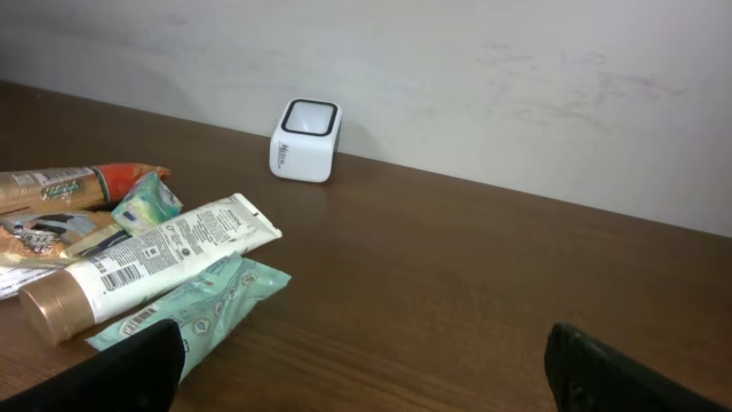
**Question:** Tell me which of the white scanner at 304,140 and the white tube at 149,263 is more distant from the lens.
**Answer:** white scanner

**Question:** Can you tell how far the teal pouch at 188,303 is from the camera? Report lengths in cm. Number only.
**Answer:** 28.0

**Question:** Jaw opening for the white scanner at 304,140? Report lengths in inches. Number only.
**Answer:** 3.6

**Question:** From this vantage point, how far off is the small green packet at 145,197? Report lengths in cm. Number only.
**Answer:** 37.1

